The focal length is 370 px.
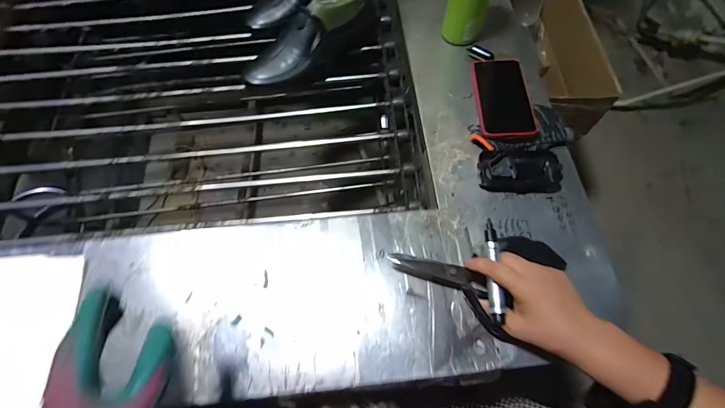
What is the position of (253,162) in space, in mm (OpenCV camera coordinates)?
(-397, -152, 1342)

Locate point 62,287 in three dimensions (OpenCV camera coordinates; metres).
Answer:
(-0.395, 0.110, 0.483)

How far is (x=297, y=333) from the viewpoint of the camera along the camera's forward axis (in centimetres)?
44.1

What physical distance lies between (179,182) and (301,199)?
45.1cm

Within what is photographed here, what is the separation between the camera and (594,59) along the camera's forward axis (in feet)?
2.532

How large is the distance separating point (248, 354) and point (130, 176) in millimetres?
1071

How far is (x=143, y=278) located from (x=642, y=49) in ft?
5.679

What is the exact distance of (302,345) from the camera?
437 millimetres

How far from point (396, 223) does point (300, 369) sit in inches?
8.47

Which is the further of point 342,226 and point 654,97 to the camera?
point 654,97

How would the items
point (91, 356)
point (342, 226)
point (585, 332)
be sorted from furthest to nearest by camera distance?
point (342, 226) > point (585, 332) > point (91, 356)

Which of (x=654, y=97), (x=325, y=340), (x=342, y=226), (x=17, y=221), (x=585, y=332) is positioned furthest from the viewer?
(x=654, y=97)

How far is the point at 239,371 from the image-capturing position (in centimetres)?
42.2

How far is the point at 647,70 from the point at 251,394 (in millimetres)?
1677

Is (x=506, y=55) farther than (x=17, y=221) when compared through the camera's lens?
No

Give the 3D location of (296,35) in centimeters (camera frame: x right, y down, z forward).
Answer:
(-10.8, -27.5, 60.0)

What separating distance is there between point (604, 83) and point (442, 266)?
598 millimetres

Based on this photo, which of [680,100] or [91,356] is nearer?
[91,356]

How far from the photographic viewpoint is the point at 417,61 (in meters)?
0.606

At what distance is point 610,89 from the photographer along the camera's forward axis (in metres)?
0.742

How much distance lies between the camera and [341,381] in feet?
1.376

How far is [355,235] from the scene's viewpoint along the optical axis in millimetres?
487

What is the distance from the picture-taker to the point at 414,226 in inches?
19.46
